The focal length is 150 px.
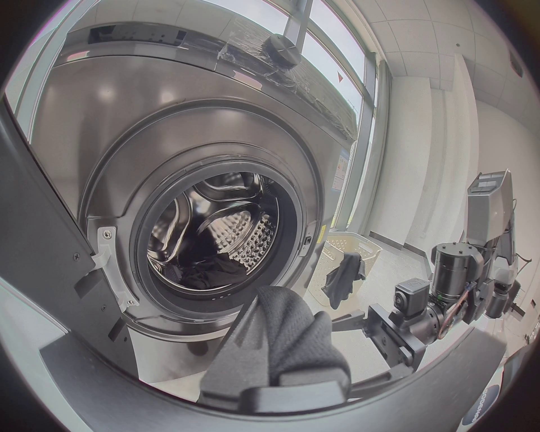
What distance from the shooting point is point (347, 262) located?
22.58 inches

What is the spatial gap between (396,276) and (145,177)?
1.74 metres

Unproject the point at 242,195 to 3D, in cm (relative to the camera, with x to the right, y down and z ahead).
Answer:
(-10.4, -7.7, 54.3)

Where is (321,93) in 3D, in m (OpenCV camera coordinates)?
(0.095, -0.226, 0.210)

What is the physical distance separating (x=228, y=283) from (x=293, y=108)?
0.39m

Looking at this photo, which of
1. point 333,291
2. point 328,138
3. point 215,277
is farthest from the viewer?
point 333,291

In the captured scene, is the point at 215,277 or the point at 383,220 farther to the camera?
the point at 383,220

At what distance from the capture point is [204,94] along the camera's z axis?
0.402 feet

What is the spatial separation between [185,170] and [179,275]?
0.39m

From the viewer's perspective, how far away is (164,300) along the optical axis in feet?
0.60

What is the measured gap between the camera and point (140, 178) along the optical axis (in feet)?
0.40

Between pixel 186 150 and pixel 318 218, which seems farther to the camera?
pixel 318 218

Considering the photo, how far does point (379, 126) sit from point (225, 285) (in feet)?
8.29

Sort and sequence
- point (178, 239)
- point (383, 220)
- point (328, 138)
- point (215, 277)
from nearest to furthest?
point (328, 138)
point (215, 277)
point (178, 239)
point (383, 220)

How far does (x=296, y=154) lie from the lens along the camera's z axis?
24.2 centimetres

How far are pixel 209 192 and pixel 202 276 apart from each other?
0.25 m

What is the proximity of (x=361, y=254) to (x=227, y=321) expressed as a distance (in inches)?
35.39

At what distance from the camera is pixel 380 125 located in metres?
1.56

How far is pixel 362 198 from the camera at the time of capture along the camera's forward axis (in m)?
1.83

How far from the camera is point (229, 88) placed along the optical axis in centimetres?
13.3

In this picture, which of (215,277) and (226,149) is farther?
(215,277)

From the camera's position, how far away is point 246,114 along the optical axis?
0.538 feet

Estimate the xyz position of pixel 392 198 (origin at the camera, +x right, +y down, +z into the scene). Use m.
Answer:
(1.766, -0.255, 1.718)
